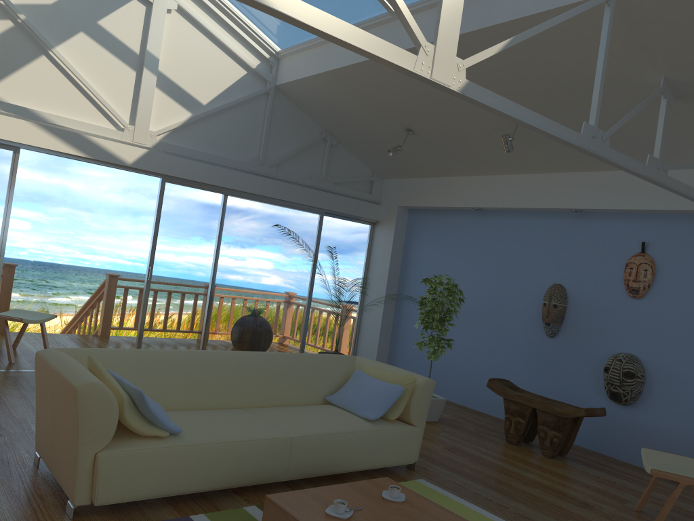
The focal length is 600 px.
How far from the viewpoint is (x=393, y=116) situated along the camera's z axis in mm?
6262

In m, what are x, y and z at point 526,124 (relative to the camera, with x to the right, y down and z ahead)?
(0.96, -0.73, 3.21)

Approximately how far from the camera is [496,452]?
4.96m

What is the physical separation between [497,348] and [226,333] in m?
2.96

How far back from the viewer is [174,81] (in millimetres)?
6091

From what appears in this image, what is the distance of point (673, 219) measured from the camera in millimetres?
5199

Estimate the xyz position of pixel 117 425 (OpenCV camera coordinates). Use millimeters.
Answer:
(-1198, 861, 3137)

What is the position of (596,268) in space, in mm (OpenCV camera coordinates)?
(2360, 80, 5681)

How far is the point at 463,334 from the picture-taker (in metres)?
6.82

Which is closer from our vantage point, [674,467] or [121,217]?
[674,467]

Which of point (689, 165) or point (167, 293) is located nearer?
point (689, 165)

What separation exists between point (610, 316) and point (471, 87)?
135 inches

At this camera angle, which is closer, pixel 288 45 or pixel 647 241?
pixel 647 241

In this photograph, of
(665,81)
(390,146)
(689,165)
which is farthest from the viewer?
(390,146)

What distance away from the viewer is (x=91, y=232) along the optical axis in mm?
11869

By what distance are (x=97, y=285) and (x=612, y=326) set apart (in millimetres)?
9836

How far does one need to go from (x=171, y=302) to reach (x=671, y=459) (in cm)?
464

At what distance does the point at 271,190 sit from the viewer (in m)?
6.78

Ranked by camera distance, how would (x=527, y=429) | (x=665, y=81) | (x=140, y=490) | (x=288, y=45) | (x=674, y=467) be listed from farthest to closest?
1. (x=288, y=45)
2. (x=527, y=429)
3. (x=665, y=81)
4. (x=674, y=467)
5. (x=140, y=490)

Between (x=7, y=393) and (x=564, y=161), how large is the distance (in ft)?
16.9

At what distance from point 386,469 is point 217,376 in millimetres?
1336

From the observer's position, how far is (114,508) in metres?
2.96

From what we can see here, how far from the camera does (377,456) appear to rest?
12.7 ft
